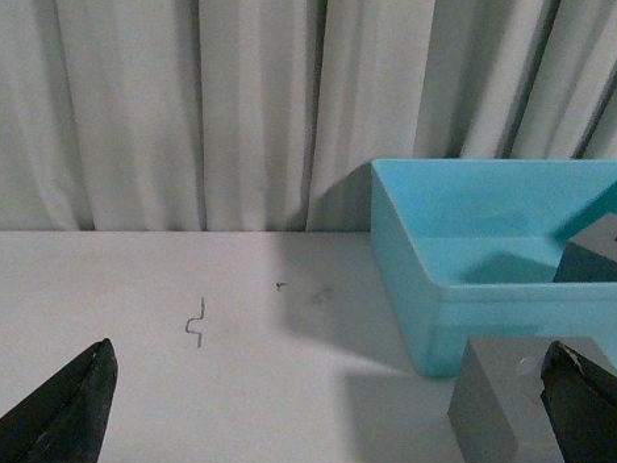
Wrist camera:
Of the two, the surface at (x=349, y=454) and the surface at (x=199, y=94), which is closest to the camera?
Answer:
the surface at (x=349, y=454)
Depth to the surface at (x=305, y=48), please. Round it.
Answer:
51 cm
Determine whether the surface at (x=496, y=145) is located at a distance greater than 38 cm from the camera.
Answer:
yes
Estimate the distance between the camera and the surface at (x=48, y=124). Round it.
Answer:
53 cm
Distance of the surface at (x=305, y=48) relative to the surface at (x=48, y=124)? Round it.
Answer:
28 cm
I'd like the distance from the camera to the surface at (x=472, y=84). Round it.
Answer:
57 cm
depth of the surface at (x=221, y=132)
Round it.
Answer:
55 cm
